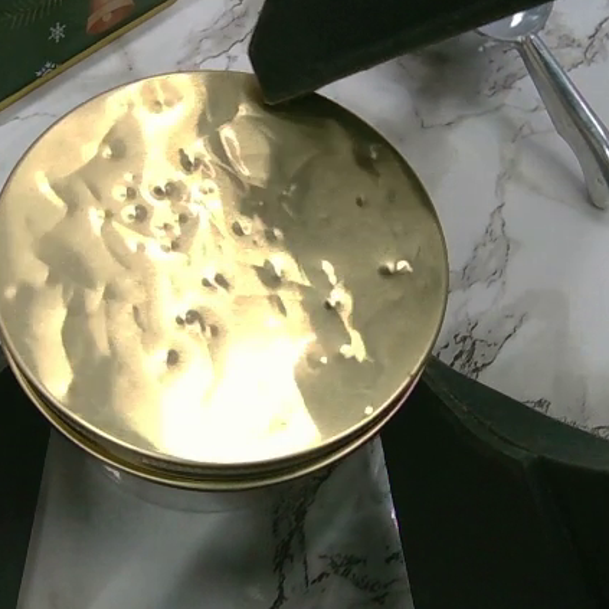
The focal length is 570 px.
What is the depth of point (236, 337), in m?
0.090
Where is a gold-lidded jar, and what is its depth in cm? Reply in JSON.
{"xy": [219, 264], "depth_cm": 9.6}
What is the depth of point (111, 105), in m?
0.111
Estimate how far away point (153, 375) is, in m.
0.086
